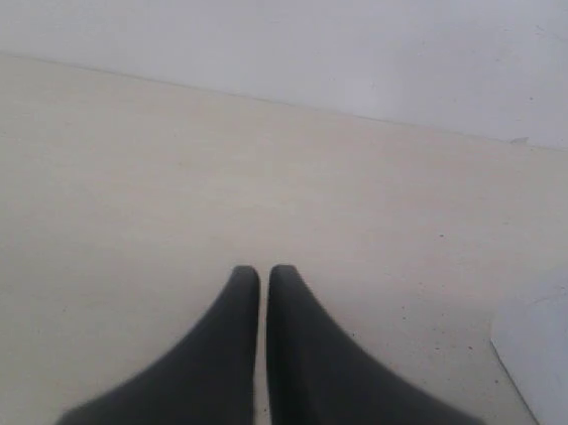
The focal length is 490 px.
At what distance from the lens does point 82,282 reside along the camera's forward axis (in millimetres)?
363

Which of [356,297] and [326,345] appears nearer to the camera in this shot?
[326,345]

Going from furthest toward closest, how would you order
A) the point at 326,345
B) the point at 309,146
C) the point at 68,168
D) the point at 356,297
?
the point at 309,146
the point at 68,168
the point at 356,297
the point at 326,345

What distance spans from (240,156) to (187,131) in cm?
7.7

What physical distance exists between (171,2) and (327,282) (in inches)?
16.01

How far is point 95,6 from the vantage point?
1.973 ft

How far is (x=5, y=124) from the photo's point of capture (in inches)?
20.24

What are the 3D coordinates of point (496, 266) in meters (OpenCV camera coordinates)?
(0.200, 0.050, 0.479)

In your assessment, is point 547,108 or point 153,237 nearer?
point 153,237

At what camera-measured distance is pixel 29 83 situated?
0.600 metres

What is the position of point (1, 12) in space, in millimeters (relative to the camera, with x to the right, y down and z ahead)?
(-352, -249, 604)

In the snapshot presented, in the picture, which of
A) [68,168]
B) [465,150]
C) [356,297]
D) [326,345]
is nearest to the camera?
[326,345]

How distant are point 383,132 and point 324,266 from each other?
0.316m

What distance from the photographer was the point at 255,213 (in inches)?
18.64

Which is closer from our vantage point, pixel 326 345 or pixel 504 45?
pixel 326 345

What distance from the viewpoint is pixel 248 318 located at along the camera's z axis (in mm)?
90

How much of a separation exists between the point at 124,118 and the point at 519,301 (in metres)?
0.452

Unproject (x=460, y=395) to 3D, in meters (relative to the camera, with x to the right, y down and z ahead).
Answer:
(0.119, 0.123, 0.348)

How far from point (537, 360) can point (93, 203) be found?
0.368 m

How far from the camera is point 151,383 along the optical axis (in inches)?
2.61

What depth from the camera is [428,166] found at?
24.60 inches

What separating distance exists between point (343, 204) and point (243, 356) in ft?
1.459

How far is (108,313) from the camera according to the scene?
345 mm
